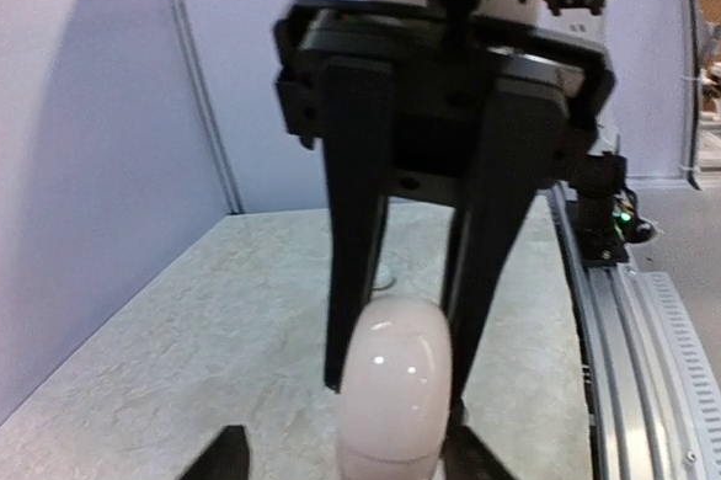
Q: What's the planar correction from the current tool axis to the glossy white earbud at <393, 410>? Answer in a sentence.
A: To line the gripper up with the glossy white earbud at <393, 410>, it should move 0.8 centimeters to the right and 2.9 centimeters up.
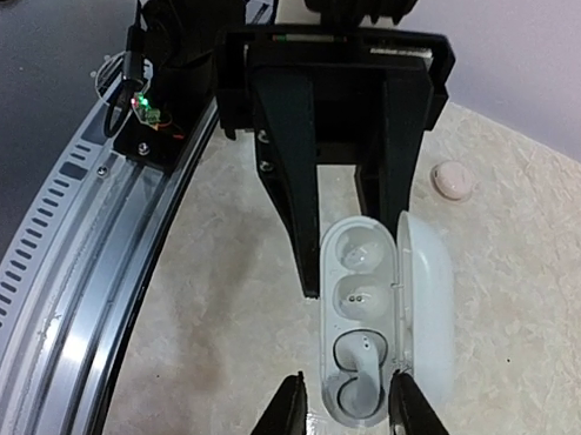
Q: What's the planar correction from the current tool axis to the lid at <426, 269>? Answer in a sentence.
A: To line the gripper up with the lid at <426, 269>, it should move 2.1 centimeters to the right and 2.3 centimeters up.
